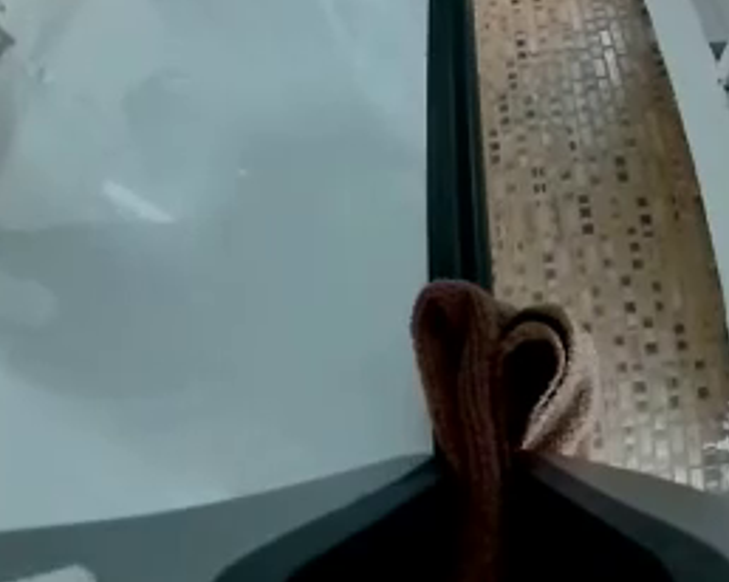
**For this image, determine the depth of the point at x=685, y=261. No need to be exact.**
About 1.2 meters

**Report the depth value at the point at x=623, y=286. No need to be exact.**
About 1.3 meters

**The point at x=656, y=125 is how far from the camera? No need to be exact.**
About 1.3 meters

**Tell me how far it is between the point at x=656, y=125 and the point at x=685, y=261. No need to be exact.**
About 0.6 meters

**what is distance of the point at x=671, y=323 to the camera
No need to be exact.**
About 1.2 meters

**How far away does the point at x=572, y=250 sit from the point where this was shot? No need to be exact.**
About 1.4 meters

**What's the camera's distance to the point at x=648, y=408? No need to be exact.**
About 1.2 meters

